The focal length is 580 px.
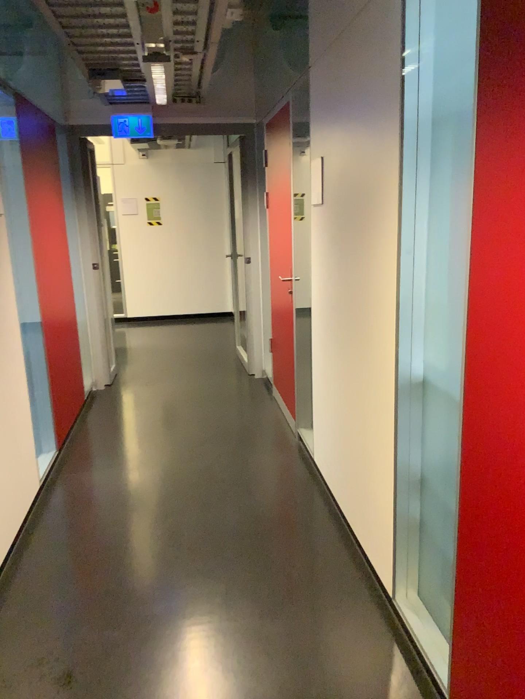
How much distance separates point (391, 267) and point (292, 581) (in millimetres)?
1320

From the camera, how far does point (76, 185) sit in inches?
171

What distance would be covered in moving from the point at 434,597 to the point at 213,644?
798 millimetres

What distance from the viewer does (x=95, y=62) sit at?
3359mm

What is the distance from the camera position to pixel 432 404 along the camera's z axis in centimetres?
196

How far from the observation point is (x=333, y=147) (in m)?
2.46

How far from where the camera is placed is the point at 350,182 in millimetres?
2318

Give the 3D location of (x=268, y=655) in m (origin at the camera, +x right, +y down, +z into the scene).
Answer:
(0.02, 1.06, 1.96)

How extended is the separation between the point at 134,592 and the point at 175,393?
2.60m

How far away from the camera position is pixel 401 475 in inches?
78.9

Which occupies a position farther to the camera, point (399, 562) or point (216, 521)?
point (216, 521)

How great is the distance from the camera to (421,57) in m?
1.71

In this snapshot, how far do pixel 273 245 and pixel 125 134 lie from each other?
1.48 m

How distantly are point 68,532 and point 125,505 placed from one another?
0.33 m

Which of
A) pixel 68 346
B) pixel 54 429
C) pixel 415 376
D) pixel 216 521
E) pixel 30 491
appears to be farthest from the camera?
pixel 68 346

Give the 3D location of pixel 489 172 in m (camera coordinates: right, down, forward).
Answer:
(0.50, -0.37, 1.27)

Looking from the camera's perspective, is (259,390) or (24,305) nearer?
(24,305)

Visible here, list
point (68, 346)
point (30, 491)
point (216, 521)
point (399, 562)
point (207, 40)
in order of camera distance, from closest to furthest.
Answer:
point (399, 562)
point (30, 491)
point (216, 521)
point (207, 40)
point (68, 346)

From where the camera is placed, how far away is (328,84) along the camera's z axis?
2.48 meters

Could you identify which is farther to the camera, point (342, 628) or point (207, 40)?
point (207, 40)

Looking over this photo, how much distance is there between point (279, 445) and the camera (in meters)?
3.73

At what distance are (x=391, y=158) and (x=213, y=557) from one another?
1775mm

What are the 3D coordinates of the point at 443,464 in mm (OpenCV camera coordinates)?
(612, 413, 1961)
